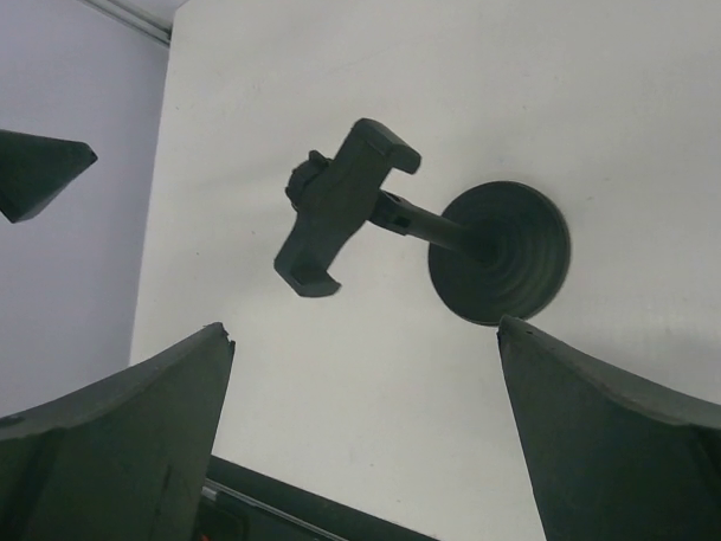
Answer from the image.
Which would the camera see as farther away: the spot at column 487, row 397 or the spot at column 258, row 128? Use a full sentence.
=> From the camera's viewpoint, the farther of the spot at column 487, row 397 and the spot at column 258, row 128 is the spot at column 258, row 128.
Which would the camera see as farther away: the spot at column 574, row 328 or the spot at column 250, row 333? Use a full sentence.
=> From the camera's viewpoint, the farther of the spot at column 574, row 328 and the spot at column 250, row 333 is the spot at column 250, row 333.
Which would the camera see as farther away: the spot at column 687, row 507 or the spot at column 613, row 210? Use a full sentence.
=> From the camera's viewpoint, the farther of the spot at column 687, row 507 and the spot at column 613, row 210 is the spot at column 613, row 210.
So how far away from us is the spot at column 210, row 42 in this picture? Use a full sentence.
=> From the viewpoint of this photo, the spot at column 210, row 42 is 72.7 centimetres away.
The spot at column 574, row 328 and the spot at column 613, row 210: distance? Use a full sentence.
=> The actual distance between the spot at column 574, row 328 and the spot at column 613, row 210 is close to 8.4 centimetres.
